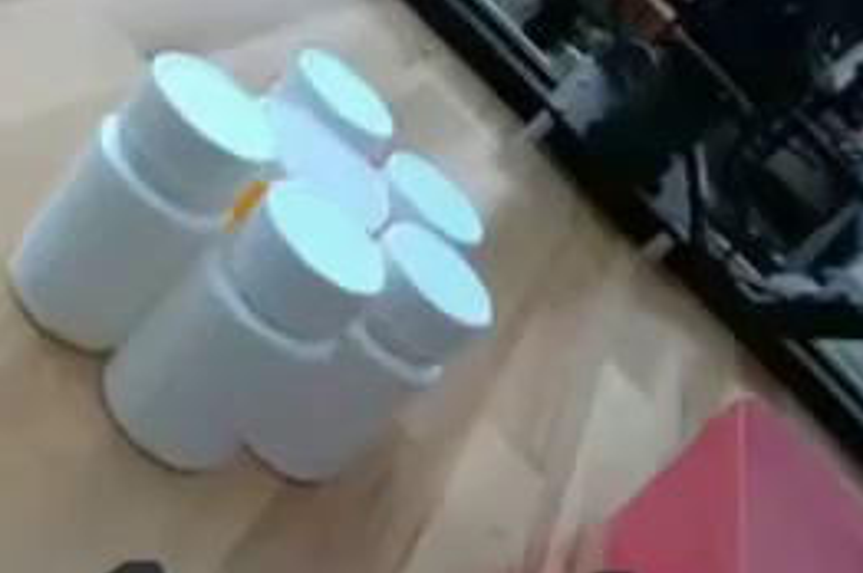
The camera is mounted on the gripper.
The camera's distance to the largest bottle cap @ (304, 261) comes out to 234 mm.
Side to side, the width of the largest bottle cap @ (304, 261) is about 32 mm.
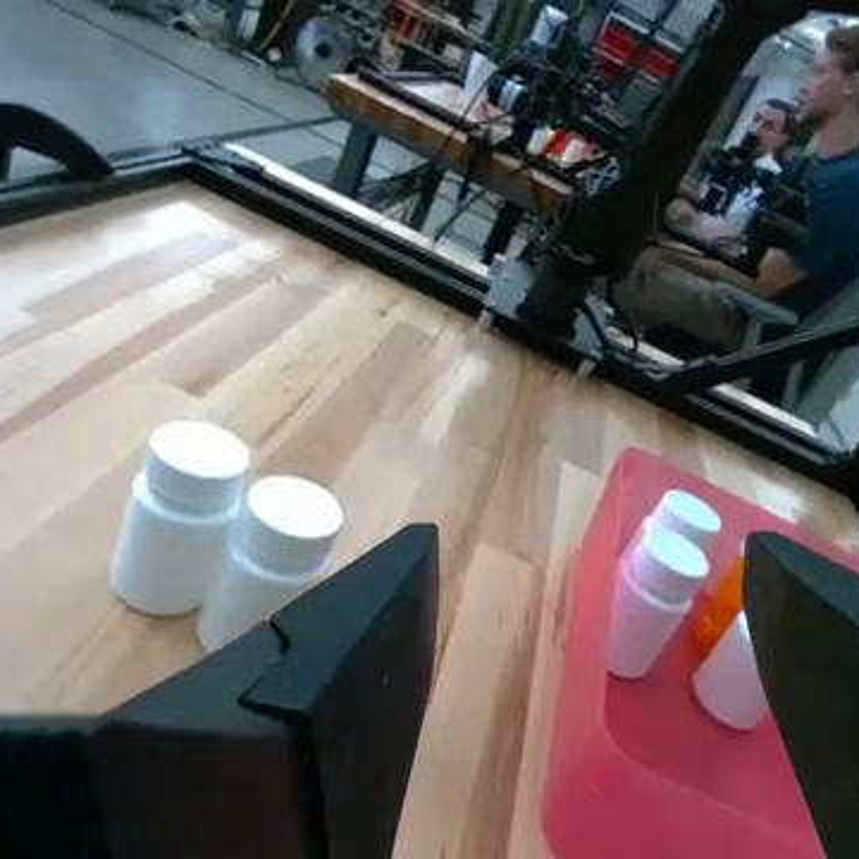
The camera's distance to the largest bottle cap @ (196, 454) comes out to 287 mm.
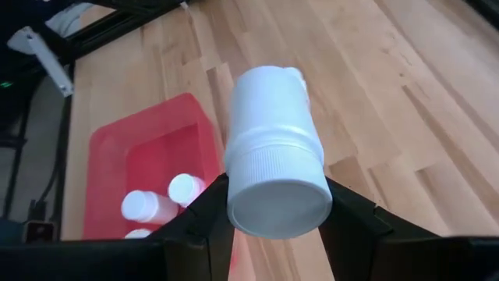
The camera's distance to the red tray @ (157, 144) comes out to 434 mm.
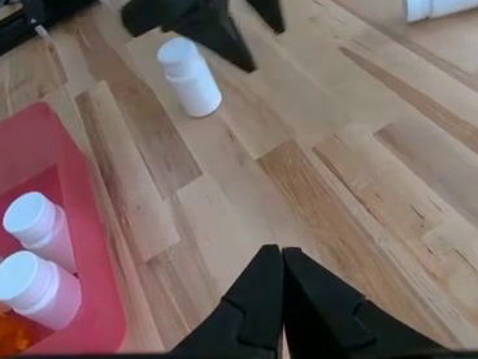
The camera's distance to the bottle cap @ (29, 216) comes out to 309 mm.
